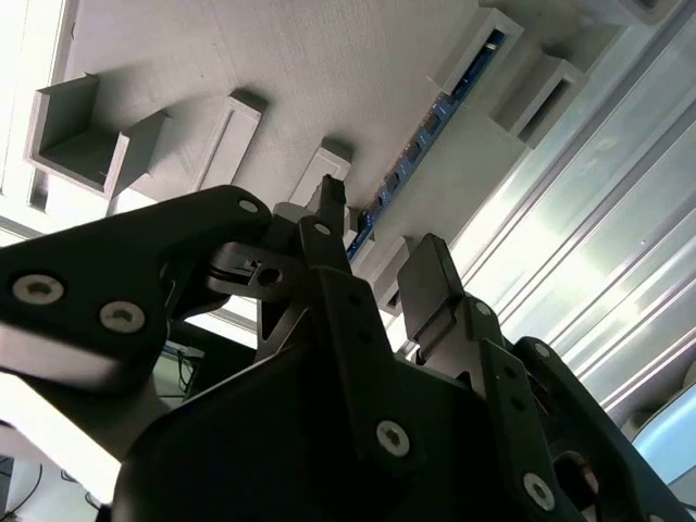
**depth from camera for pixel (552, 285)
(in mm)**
262 millimetres

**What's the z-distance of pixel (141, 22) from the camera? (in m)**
0.186 metres

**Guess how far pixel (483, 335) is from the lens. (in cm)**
11.1 centimetres

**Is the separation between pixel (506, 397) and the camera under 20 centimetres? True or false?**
True

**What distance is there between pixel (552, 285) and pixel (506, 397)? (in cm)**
20.0 centimetres

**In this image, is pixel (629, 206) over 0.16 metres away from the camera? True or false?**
True

